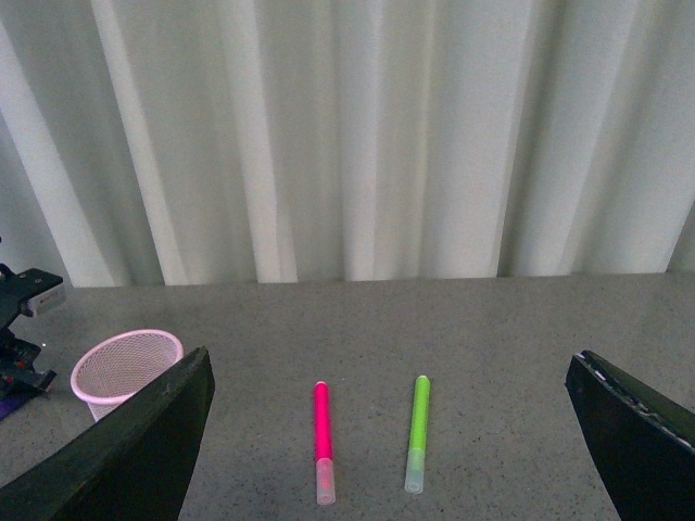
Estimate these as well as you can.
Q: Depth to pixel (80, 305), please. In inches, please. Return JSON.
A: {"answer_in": 24.7}
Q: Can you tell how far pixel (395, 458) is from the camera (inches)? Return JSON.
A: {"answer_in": 15.9}
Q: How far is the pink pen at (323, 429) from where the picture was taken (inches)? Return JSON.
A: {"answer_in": 16.6}
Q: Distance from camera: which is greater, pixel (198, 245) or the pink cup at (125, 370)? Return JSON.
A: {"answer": "pixel (198, 245)"}
